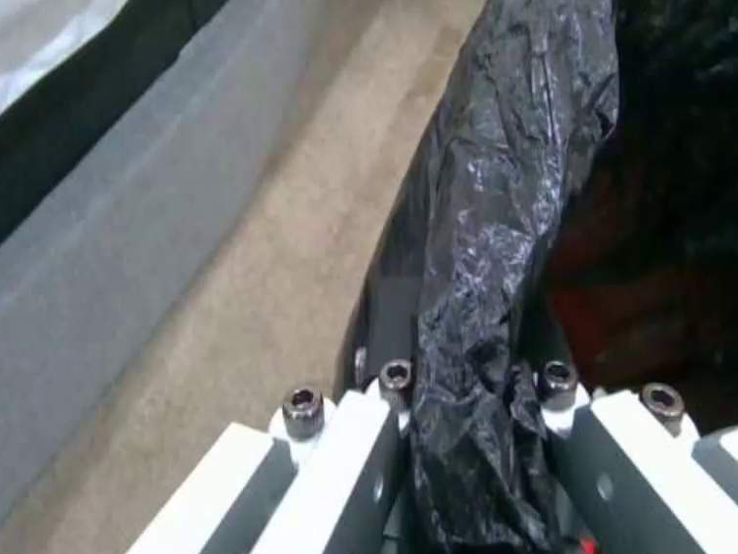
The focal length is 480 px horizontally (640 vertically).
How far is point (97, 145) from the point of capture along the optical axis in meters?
0.43

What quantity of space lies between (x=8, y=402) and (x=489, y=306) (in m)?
0.45

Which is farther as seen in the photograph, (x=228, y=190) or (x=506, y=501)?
(x=228, y=190)

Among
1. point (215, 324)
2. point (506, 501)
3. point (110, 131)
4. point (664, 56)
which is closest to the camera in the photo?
point (506, 501)

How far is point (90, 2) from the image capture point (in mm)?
341

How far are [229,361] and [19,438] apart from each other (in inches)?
7.43

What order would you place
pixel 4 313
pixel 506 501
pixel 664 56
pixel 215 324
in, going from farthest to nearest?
pixel 215 324
pixel 4 313
pixel 664 56
pixel 506 501

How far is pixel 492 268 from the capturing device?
0.10 meters

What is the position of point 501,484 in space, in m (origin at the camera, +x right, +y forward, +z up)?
(0.023, 0.083, -0.027)

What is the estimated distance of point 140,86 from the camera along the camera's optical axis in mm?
457

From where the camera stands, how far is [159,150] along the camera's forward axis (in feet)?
1.54

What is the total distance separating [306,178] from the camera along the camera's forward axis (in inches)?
27.29

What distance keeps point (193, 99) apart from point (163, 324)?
19.9 centimetres

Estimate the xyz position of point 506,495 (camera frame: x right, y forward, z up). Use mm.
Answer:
(24, 82, -29)

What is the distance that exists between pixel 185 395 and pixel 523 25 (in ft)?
1.64

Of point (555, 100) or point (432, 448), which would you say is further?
point (555, 100)

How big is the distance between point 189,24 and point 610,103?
0.48m

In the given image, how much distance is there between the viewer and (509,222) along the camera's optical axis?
0.10 meters

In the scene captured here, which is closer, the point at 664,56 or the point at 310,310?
the point at 664,56

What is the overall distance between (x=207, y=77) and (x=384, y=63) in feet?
1.30

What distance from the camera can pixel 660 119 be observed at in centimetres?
17.1

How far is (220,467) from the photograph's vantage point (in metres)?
0.09

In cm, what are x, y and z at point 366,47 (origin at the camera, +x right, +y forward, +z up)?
(-0.4, 85.1, 31.0)
